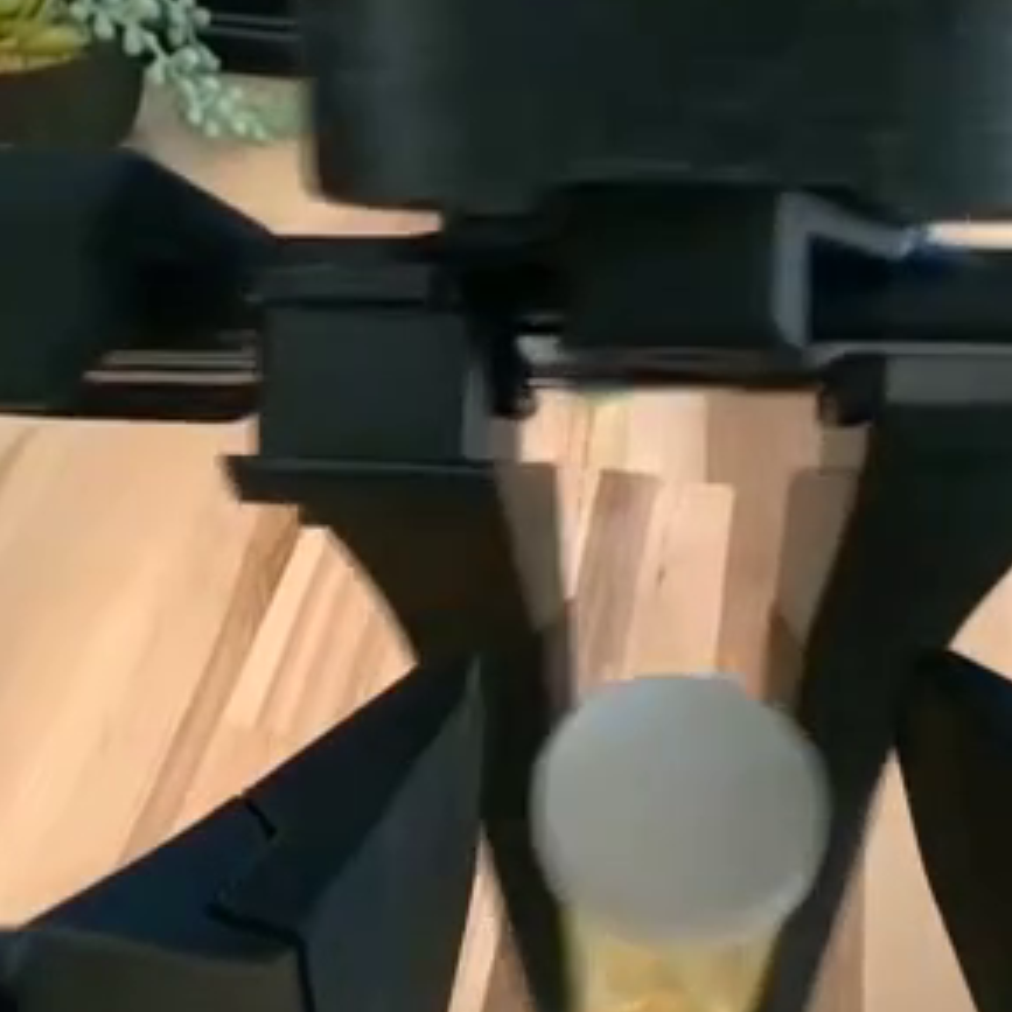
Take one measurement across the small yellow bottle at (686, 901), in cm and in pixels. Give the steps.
Real size ≈ 2.1 cm
Edge pixels: (565, 901), (796, 901)
Apparent size = 796 - 565 = 231 px
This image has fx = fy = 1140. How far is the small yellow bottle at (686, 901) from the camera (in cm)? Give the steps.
Distance = focal length * real size / apparent size = 1140 * 2.1 / 231 = 10.4 cm
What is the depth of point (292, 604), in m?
0.336
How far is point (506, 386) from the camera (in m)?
0.121
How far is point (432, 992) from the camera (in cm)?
8.5
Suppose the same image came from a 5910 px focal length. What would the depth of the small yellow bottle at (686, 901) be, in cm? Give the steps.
Distance = focal length * real size / apparent size = 5910 * 2.1 / 231 = 53.7 cm
